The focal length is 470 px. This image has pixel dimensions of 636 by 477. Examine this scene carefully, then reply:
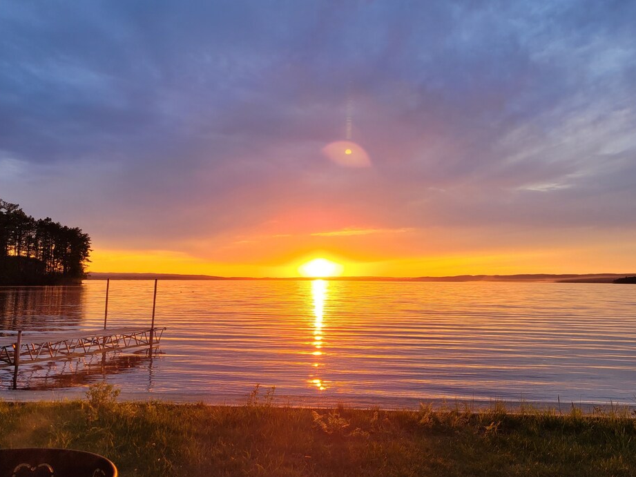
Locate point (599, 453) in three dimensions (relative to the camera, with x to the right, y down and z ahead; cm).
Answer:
(390, 299, 655)

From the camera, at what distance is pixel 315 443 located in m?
6.75

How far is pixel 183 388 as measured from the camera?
15.7 meters

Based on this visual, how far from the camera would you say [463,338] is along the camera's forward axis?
1210 inches

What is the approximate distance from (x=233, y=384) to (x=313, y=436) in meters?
9.76

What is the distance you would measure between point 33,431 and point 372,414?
514cm

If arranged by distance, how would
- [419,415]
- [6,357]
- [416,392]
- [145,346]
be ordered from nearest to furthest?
[419,415] → [416,392] → [6,357] → [145,346]

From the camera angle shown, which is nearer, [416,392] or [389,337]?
[416,392]

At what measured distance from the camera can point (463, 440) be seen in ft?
22.8

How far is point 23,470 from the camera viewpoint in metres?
3.51

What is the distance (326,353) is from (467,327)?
1805cm

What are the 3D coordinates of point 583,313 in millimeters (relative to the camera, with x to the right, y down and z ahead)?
(31396, 8909, 54860)

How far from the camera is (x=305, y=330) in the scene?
36.6m

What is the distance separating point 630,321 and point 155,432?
49.6m

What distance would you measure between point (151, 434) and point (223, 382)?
987 cm

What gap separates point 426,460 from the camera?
6.23 m

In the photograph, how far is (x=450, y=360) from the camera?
71.8 feet

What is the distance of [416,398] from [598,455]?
6.24m

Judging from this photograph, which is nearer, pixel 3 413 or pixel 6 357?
pixel 3 413

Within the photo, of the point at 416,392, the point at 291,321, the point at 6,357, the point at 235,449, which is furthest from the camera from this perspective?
the point at 291,321

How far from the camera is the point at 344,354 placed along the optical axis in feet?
79.6

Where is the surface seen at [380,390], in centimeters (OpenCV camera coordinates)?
(205, 489, 1542)
